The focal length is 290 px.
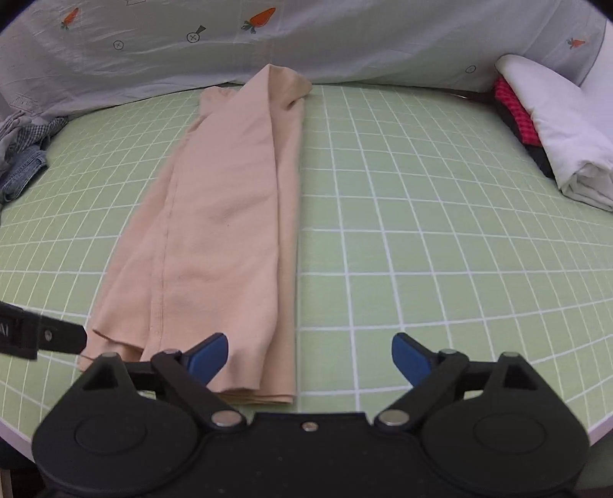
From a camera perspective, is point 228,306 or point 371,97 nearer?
point 228,306

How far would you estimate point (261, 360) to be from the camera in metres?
0.168

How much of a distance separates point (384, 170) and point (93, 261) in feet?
1.112

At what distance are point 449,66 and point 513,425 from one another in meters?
0.633

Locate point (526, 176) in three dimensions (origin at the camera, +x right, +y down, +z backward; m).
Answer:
(0.343, -0.141, -0.343)

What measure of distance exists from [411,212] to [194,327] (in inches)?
8.89

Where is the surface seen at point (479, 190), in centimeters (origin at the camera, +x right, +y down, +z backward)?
(21.0, -9.3, -30.5)

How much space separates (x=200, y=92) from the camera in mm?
480

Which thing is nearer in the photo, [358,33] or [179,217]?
[179,217]

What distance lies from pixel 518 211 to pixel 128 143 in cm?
58.4

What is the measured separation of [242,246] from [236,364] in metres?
0.101

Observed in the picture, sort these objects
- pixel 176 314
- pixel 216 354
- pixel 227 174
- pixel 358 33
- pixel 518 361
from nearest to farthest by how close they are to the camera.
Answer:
pixel 518 361
pixel 216 354
pixel 176 314
pixel 227 174
pixel 358 33

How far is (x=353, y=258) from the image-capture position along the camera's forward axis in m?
0.237

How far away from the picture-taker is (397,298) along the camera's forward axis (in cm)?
21.5

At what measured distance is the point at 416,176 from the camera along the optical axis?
31.1 centimetres

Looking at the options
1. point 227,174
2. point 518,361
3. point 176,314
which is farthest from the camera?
point 227,174

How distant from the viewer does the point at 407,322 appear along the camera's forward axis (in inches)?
7.96

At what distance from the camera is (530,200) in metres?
0.306

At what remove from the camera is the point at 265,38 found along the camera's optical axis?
15.89 inches

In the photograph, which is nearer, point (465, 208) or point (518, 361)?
point (518, 361)

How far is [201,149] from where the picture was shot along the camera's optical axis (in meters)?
0.299

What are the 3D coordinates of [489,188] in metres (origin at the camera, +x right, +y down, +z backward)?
(0.233, -0.099, -0.311)

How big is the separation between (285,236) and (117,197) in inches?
9.05
